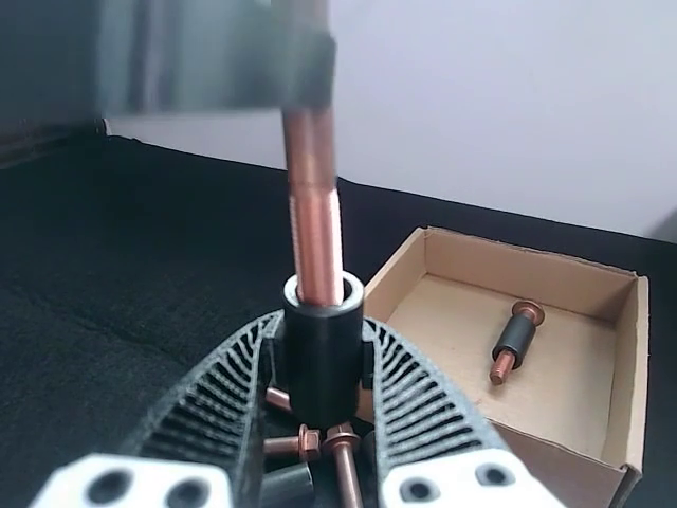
Give me the depth of the black sleeve at (315, 355).
Around 112mm.
Answer this for the image: the spot at pixel (218, 184) closer to the camera than the box at (592, 350)? Write 1 for yes and 0 for no.
0
Please report the distance between the lens and the spot at pixel (235, 382).
Around 99mm.
does the spot at pixel (123, 222) sit closer to the lens than the spot at pixel (419, 253) does
Write 1 for yes and 0 for no.
0
Estimate the camera's range to the spot at pixel (422, 239).
Around 364mm.
Range to the spot at pixel (669, 168)?
Around 383mm.
